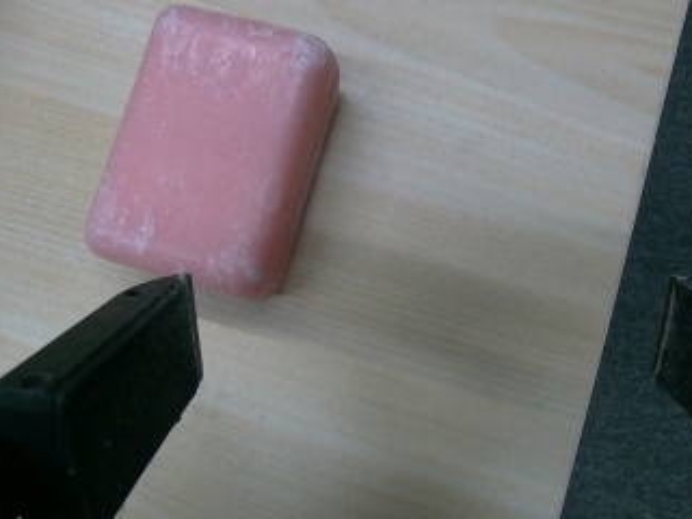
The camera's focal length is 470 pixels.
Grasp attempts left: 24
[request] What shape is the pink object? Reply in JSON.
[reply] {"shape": "rounded rectangle"}
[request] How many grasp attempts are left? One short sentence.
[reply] There are 24 grasp attempts left.
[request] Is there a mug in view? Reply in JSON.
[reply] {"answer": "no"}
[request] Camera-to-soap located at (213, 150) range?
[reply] approx. 131 millimeters
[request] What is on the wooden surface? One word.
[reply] Soap
